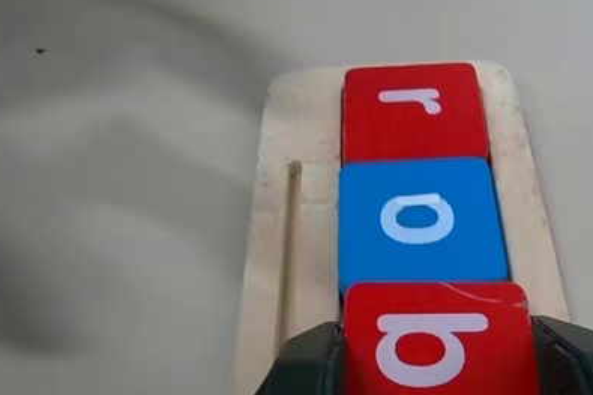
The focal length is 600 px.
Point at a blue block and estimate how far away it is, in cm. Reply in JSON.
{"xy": [419, 220], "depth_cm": 11.5}
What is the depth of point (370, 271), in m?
0.109
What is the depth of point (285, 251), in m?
0.120
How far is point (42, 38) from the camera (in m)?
0.166
